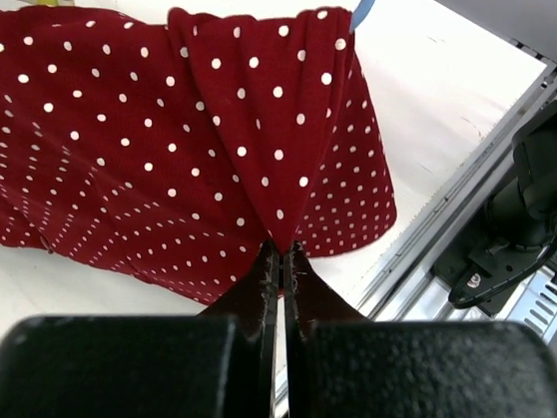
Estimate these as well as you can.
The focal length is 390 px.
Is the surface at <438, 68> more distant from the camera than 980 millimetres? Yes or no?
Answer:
No.
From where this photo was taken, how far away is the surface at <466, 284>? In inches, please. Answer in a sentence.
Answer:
The surface at <466, 284> has a depth from the camera of 14.1 inches.
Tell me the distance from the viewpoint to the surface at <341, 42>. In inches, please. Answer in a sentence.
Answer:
From where the picture was taken, the surface at <341, 42> is about 5.0 inches away.
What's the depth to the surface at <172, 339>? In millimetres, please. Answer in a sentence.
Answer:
The camera sees the surface at <172, 339> at a depth of 33 millimetres.
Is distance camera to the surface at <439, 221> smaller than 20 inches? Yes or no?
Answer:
Yes.
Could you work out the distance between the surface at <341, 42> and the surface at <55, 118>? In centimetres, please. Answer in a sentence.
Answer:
The vector from the surface at <341, 42> to the surface at <55, 118> has a length of 11.9 centimetres.
